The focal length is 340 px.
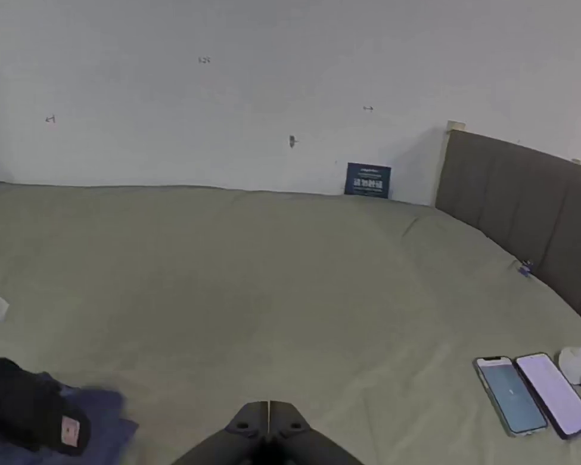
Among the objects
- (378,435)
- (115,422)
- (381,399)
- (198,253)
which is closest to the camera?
(115,422)

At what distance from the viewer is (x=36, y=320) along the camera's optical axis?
411mm

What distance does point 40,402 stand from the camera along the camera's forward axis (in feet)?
0.587

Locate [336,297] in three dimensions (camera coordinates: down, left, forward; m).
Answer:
(0.111, -0.081, 0.575)

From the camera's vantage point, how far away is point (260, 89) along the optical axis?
3.774 ft

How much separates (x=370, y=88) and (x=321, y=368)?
1.075 metres

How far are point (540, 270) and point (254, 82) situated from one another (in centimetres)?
105.5

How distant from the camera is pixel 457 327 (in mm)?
512

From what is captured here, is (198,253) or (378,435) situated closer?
(378,435)

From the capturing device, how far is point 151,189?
3.700 ft

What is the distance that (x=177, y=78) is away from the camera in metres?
1.103

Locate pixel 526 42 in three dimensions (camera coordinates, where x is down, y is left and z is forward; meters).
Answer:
(-0.854, -1.043, 1.115)

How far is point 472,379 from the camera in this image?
40.5 cm

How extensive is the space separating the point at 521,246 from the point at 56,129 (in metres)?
1.616

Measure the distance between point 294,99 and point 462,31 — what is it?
0.753m

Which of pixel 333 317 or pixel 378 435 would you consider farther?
pixel 333 317

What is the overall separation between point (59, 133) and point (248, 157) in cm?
77.8

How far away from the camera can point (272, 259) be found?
692mm

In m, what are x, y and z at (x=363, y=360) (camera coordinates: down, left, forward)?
(0.174, -0.101, 0.435)

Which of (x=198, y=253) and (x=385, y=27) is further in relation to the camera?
(x=385, y=27)

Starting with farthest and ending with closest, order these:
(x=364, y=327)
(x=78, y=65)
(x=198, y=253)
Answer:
(x=78, y=65) → (x=198, y=253) → (x=364, y=327)

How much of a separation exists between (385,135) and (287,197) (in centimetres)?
46.8

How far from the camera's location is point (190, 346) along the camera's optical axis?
0.425 meters
